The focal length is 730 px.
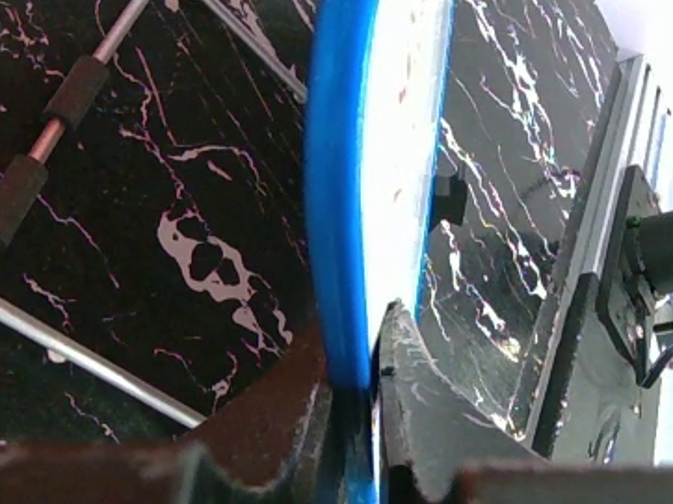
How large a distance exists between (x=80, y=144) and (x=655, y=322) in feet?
1.58

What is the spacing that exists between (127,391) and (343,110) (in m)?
0.17

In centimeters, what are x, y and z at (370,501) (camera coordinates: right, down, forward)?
(0.6, 4.4, 13.0)

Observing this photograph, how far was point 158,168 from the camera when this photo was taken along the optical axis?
0.815 ft

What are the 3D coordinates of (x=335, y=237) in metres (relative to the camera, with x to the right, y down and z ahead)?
(0.000, -0.002, 0.082)

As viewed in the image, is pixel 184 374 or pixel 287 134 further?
pixel 287 134

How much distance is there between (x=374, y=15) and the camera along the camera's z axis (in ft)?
0.23

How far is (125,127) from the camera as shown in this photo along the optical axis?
0.793ft

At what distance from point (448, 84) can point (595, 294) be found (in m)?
0.18

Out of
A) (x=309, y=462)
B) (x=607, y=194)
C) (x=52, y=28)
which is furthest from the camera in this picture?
(x=607, y=194)

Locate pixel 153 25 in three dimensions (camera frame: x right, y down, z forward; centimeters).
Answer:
(-6.6, -8.2, 26.2)

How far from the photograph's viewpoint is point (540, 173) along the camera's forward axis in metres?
0.48

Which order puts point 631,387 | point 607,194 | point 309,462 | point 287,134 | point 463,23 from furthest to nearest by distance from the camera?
point 607,194 > point 631,387 > point 463,23 > point 287,134 > point 309,462

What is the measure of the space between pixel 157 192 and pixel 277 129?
72mm

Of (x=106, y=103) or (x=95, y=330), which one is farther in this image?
(x=106, y=103)

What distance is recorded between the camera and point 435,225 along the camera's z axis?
1.195 ft

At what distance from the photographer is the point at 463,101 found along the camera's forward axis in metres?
0.43

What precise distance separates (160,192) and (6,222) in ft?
0.19

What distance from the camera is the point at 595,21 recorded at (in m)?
0.68

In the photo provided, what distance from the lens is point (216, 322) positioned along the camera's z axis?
0.25 meters

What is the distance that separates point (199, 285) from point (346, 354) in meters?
0.16

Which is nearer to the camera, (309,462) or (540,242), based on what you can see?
(309,462)

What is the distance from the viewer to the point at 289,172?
297 mm
